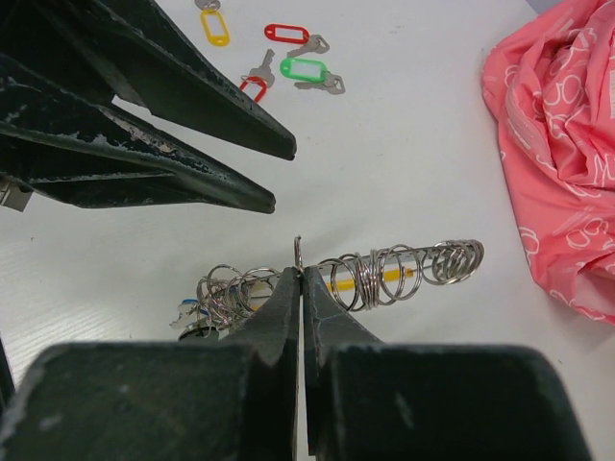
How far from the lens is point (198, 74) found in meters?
0.11

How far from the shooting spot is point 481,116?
412mm

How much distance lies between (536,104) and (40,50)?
410 millimetres

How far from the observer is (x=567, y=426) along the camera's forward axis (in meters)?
0.03

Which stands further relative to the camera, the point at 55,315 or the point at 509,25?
the point at 509,25

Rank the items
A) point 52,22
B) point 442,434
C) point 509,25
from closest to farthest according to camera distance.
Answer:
point 442,434, point 52,22, point 509,25

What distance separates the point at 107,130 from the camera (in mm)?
97

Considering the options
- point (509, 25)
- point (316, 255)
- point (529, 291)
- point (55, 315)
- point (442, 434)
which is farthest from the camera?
point (509, 25)

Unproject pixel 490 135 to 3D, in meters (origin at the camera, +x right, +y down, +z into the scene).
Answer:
(0.198, -0.104, 0.403)

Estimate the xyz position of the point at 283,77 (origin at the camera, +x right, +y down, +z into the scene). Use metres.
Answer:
(-0.023, -0.154, 0.372)

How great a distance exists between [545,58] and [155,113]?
0.43m

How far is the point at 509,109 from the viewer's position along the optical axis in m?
0.38

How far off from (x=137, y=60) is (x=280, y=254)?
0.20 metres

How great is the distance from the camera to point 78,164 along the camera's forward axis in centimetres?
12.2

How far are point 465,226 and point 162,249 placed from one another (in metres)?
0.26

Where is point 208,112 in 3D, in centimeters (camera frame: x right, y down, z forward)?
(-3.3, -4.0, 12.4)

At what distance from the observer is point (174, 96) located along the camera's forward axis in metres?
0.12

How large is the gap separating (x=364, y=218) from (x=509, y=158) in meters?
0.18

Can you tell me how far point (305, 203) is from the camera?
32.0 centimetres

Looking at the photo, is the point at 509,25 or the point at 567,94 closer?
the point at 567,94

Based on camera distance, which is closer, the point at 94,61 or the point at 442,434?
the point at 442,434

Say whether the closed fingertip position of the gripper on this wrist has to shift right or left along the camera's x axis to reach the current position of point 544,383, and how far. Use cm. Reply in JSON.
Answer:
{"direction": "right", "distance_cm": 2.2}

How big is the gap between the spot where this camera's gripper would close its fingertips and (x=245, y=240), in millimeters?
153

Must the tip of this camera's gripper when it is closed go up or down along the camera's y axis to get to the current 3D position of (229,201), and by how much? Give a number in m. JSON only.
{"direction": "up", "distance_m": 0.027}

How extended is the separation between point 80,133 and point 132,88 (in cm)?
3.8

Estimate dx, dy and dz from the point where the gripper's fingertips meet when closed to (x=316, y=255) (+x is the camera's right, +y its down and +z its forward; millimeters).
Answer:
(9, 3, 153)

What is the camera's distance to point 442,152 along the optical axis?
37.8cm
